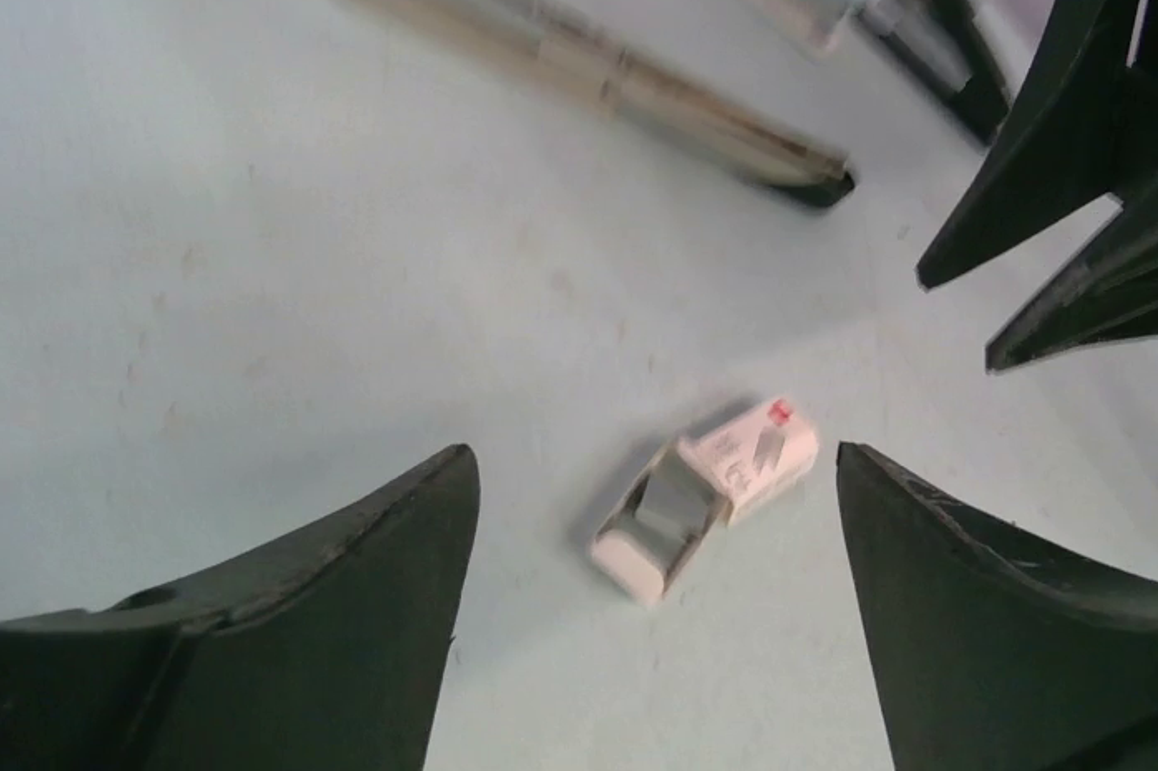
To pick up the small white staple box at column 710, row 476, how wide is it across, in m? 0.042
